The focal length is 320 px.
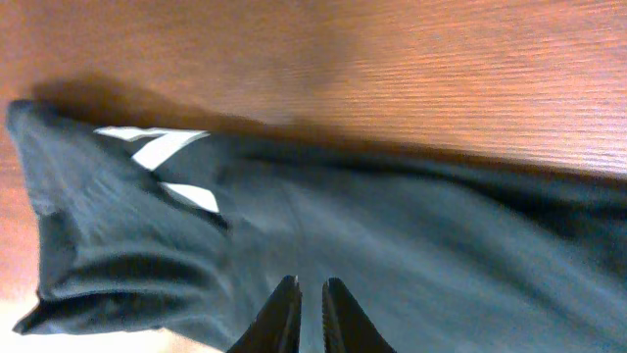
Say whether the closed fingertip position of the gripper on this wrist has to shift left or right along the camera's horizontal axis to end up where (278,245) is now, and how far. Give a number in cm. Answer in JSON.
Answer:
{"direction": "left", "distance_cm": 1.9}

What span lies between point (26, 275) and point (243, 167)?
41.5cm

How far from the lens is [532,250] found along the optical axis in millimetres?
136

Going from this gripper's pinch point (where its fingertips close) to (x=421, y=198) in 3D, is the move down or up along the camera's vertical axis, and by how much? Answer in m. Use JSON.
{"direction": "up", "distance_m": 0.024}

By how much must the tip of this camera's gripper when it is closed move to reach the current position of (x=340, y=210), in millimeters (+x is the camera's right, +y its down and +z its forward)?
(16, -17, 71)

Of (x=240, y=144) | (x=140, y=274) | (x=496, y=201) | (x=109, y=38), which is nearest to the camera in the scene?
(x=496, y=201)

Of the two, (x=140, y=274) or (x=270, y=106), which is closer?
(x=270, y=106)

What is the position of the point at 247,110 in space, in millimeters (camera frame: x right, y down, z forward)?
(-37, -38, 184)

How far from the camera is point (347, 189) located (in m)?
0.17

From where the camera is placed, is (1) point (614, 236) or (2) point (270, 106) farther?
(2) point (270, 106)

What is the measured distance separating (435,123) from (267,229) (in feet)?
0.37

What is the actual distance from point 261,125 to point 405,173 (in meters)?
0.08

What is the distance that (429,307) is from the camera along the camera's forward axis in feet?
0.54

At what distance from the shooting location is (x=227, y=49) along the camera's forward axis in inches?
7.02

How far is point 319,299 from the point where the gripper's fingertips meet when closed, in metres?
0.11

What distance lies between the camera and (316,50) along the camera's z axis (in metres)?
0.16

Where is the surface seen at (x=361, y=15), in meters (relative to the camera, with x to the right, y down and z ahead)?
(0.023, -0.072, 0.142)

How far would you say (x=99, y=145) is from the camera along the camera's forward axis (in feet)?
0.74

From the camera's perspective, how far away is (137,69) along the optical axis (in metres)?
0.21

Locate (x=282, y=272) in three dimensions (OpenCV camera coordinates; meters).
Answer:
(-0.018, 0.061, 0.200)

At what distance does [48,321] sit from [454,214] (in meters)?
0.33

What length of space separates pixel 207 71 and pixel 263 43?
43 mm

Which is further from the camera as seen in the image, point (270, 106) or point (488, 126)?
point (270, 106)

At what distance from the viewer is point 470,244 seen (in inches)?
5.77

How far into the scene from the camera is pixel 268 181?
0.18 metres

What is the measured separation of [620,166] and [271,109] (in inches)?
6.01

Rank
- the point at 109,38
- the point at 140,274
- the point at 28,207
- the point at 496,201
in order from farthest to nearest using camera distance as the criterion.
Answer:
the point at 28,207 → the point at 140,274 → the point at 109,38 → the point at 496,201
